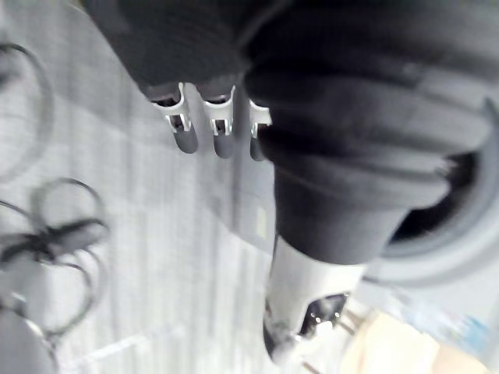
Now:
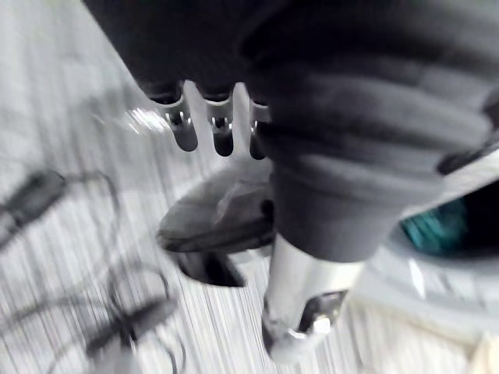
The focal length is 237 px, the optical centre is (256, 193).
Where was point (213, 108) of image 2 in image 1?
on the gripper
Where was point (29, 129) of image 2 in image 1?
out of view
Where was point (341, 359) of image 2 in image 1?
[255, 318]
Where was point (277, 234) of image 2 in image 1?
on the gripper
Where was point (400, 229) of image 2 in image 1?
hidden
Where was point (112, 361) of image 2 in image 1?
[25, 271]
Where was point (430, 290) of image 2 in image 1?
hidden
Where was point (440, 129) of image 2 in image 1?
on the gripper
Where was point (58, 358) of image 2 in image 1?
out of view
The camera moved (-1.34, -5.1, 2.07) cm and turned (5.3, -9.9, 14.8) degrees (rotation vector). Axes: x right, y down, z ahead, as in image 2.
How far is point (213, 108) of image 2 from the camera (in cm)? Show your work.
Match in image 1: it moves with the camera, so can't triangulate
Depth ≈ 14.2 cm
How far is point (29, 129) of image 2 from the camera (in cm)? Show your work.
Match in image 1: out of view, so can't triangulate
Depth ≈ 45.1 cm
